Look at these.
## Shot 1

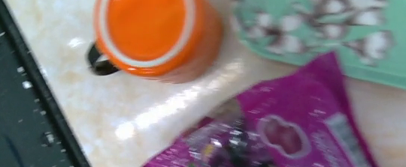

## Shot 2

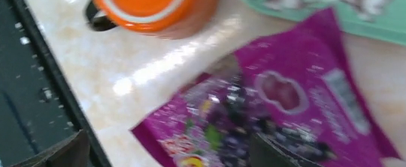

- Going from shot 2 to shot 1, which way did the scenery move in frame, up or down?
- down
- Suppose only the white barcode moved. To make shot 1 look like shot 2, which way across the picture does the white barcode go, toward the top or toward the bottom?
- toward the top
